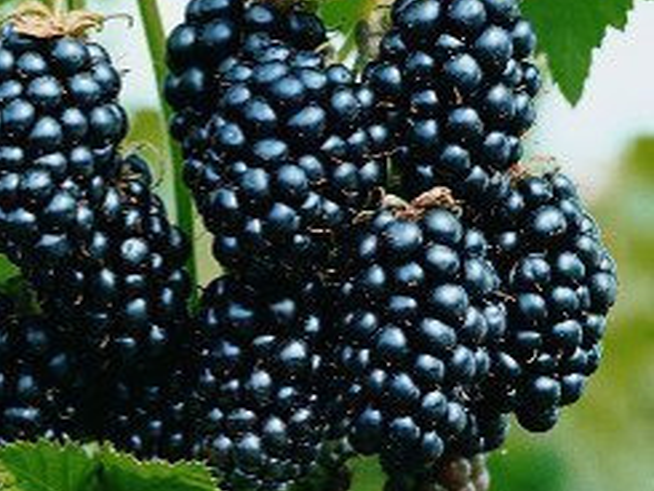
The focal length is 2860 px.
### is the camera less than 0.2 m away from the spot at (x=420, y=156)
no

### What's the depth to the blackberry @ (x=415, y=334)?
about 0.318 m

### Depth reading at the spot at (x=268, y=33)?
about 0.330 m

